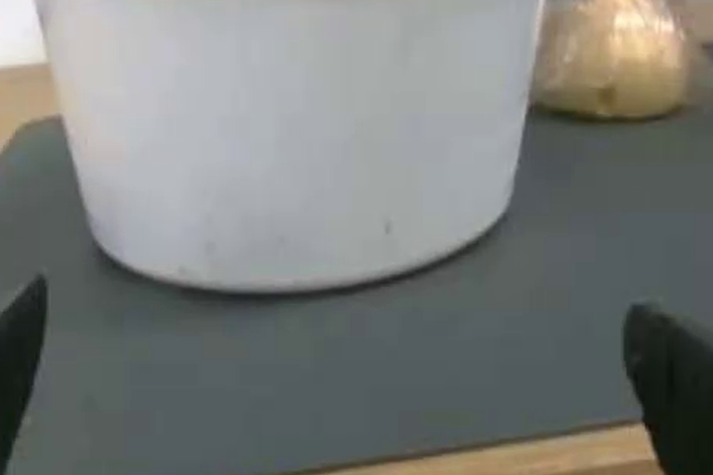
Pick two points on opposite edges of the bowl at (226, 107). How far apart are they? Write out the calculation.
True size: about 17.7 cm
Opposite edges: (61, 120), (529, 85)
Size in the image = sqrt((529 - 61)^2 + (120 - 85)^2) = 469 px
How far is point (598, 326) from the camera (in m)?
0.243
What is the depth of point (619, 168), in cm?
35.9
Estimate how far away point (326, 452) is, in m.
0.204
